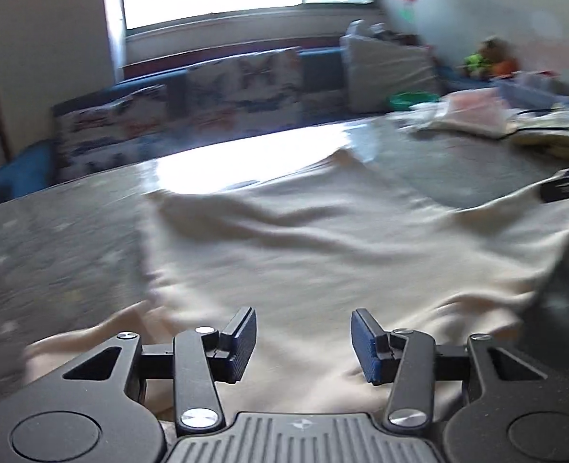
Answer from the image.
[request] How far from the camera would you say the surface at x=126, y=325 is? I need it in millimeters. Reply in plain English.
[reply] The distance between the lens and the surface at x=126, y=325 is 225 mm.
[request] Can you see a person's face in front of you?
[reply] No, there isn't one.
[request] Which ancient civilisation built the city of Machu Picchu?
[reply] Machu Picchu was built by the Inca.
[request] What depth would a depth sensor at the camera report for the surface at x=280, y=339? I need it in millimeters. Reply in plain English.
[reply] Relative to the camera, the surface at x=280, y=339 sits at a depth of 223 mm.
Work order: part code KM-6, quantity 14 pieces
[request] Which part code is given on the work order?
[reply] The part code on the work order is KM-6.
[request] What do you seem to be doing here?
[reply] I seem to be handling a piece of cloth on a table, perhaps to spread or fold it.
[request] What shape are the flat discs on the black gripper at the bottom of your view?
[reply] They are round.
